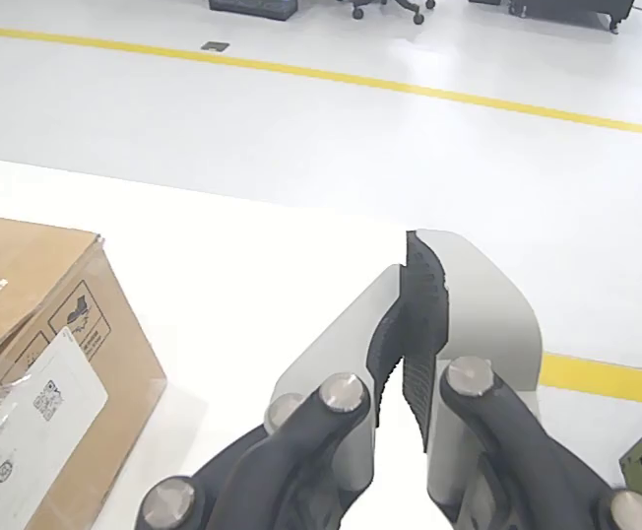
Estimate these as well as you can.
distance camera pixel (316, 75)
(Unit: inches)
About 75.0 inches.
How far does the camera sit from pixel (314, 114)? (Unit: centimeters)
Around 171.5 centimeters.
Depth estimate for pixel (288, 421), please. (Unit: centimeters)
That's 8.3 centimeters.
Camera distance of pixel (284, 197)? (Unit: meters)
Estimated at 1.424 meters.
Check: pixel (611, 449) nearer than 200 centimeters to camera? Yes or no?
yes
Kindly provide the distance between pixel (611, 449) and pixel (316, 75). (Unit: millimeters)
Estimated: 1652 millimeters.
